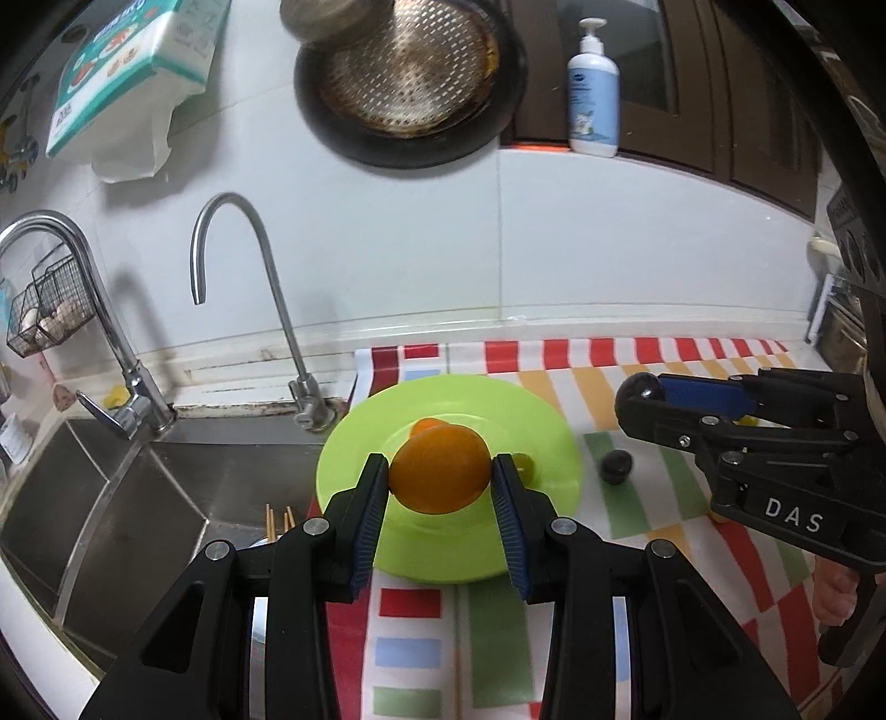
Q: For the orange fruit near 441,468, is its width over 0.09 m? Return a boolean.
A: False
